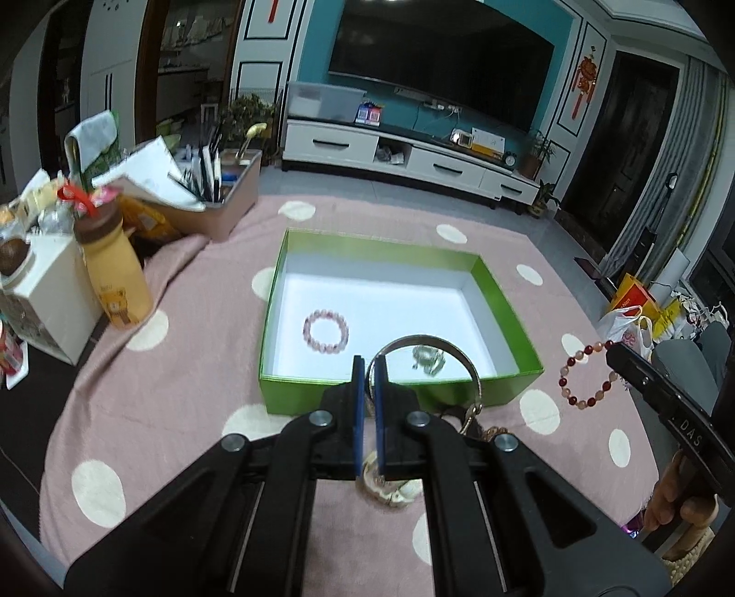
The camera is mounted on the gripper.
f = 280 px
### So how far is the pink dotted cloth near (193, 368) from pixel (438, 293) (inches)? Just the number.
13.5

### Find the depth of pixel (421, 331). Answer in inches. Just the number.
14.0

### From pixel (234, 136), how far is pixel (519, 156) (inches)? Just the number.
90.8

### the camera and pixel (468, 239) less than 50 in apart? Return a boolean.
True

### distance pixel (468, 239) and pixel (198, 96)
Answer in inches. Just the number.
152.2

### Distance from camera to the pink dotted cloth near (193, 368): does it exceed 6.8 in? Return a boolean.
True

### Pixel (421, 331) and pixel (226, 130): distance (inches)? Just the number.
74.6

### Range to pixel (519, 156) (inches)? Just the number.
80.4

